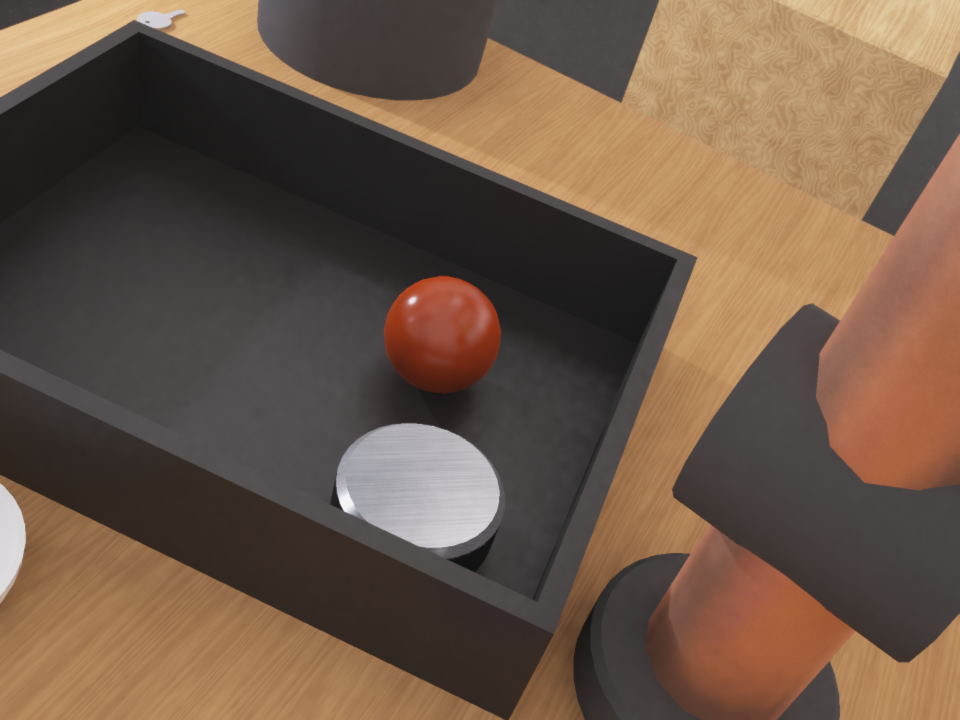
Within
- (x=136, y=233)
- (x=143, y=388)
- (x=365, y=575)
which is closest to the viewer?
(x=365, y=575)

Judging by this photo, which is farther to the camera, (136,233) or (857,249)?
(857,249)

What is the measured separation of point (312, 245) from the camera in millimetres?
677

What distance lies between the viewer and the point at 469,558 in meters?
0.498

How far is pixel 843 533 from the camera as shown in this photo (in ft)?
1.157

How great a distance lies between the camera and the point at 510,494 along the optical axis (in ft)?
1.854

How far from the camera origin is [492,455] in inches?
22.93

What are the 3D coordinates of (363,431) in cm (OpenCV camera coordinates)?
(-6.4, 3.9, 57.3)

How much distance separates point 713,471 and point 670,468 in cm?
24.2

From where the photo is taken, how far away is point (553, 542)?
21.59 inches

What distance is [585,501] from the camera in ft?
1.566

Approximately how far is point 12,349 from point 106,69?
0.208 meters

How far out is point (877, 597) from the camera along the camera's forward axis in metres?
0.352

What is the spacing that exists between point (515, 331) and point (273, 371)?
0.526 feet

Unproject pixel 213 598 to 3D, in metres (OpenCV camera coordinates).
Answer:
(-0.124, 0.111, 0.482)

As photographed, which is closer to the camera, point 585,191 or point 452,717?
point 452,717

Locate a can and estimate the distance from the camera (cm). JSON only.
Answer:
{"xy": [423, 490], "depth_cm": 50.8}

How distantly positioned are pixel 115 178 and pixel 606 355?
0.340m
